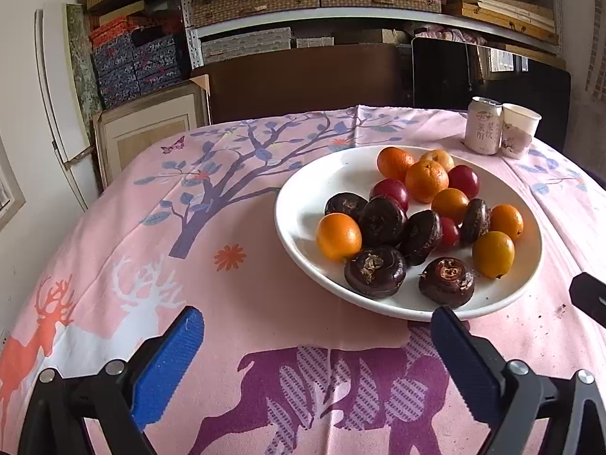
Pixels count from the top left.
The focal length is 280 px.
- Looking from the bottom of the picture upward, is the paper cup seen later than the tangerine at pixel column 507, row 221?
- yes
- Would the paper cup mostly fit inside a crop of the image's right half?
- yes
- Would an on-camera flash light the paper cup more strongly than the tangerine at pixel column 507, row 221?
- no
- If you convert top-origin pixel y to y-up coordinates using y' = height - y, which has the larger y', the tangerine at pixel column 507, row 221 or the paper cup?
- the paper cup
- Reading the image from right to left, which do you come to first, the paper cup or the orange at pixel column 338, row 239?
- the paper cup
- If the two were slid sideways, each keeping its distance from the camera, until they overlapped in the picture, which of the tangerine at pixel column 507, row 221 or the paper cup would be partly hidden?
- the paper cup
